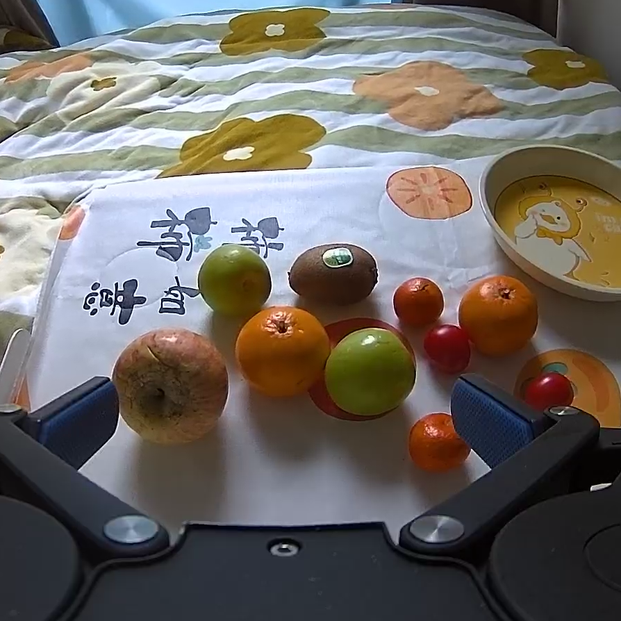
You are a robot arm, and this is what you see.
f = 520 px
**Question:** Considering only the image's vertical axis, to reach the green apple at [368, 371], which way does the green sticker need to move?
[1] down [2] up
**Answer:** [1]

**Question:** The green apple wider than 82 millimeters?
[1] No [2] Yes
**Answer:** [1]

